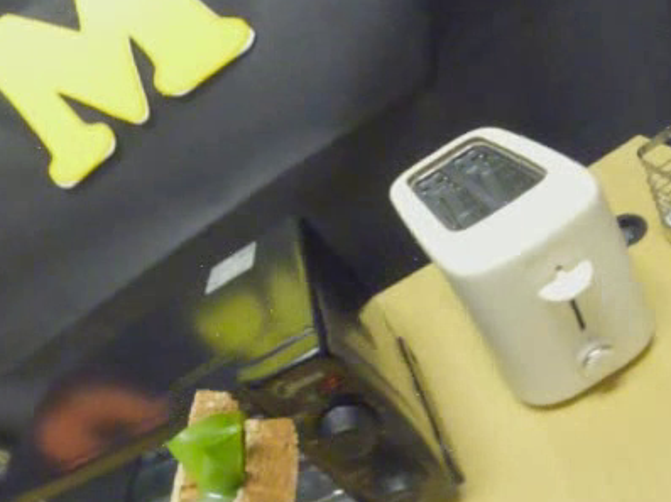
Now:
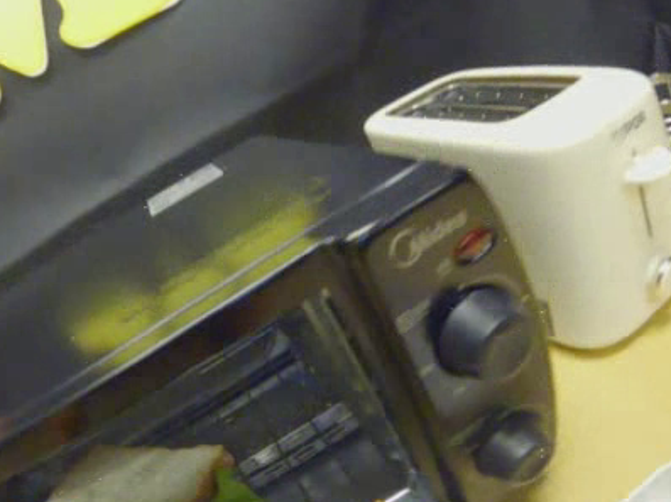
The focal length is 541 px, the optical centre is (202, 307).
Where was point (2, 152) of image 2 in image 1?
[124, 185]
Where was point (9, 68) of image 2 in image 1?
[118, 117]
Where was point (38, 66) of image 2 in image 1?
[142, 114]
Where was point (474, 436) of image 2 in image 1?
[366, 475]
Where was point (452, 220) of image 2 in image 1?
[312, 376]
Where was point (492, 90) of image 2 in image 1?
[493, 161]
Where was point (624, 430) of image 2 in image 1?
[535, 478]
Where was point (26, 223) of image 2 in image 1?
[150, 242]
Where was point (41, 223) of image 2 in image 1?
[162, 241]
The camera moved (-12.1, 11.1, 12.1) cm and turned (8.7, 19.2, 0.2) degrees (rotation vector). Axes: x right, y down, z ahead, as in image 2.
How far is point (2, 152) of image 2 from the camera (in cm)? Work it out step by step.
Same point in image 1: (124, 185)
Lens distortion: too large to triangulate
Depth ~ 53.8 cm
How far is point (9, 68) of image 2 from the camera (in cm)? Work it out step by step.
Same point in image 1: (118, 117)
Lens distortion: too large to triangulate
Depth ~ 51.4 cm
